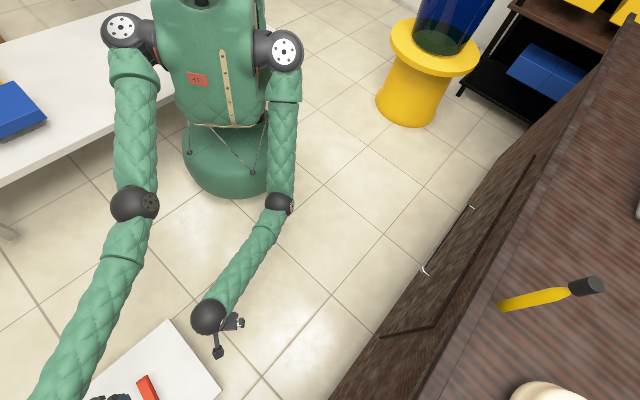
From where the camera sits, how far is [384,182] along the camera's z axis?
5.304 ft

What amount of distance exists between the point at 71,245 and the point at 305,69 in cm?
172.6

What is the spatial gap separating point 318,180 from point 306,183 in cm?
7.2

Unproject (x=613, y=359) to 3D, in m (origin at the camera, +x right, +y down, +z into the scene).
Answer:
(0.484, 0.263, 0.460)

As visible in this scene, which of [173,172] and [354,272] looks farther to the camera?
[173,172]

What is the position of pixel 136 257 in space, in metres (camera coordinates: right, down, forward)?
(-0.465, 0.146, 0.705)

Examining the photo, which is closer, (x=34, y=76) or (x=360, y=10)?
(x=34, y=76)

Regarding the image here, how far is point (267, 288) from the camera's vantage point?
4.094 ft

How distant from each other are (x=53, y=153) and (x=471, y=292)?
1.501m

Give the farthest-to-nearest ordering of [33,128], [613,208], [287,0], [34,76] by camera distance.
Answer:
[287,0] > [34,76] > [33,128] > [613,208]

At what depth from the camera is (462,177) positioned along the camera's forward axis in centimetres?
170.6

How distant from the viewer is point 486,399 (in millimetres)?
410

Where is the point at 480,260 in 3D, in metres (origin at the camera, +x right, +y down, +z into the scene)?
(0.422, 0.159, 0.733)

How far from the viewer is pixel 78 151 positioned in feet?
4.850

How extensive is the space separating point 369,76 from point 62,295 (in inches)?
84.99

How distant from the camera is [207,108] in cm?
102.6

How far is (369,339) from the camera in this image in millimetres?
1194

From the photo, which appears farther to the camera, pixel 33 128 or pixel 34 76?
pixel 34 76

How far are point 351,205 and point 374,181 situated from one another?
0.222 m

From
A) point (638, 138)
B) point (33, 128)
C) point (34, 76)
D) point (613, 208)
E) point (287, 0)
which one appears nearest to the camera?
point (613, 208)

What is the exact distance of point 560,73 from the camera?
169.7 cm

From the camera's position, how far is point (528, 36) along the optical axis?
196.2 centimetres

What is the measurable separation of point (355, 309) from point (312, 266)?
27.2cm
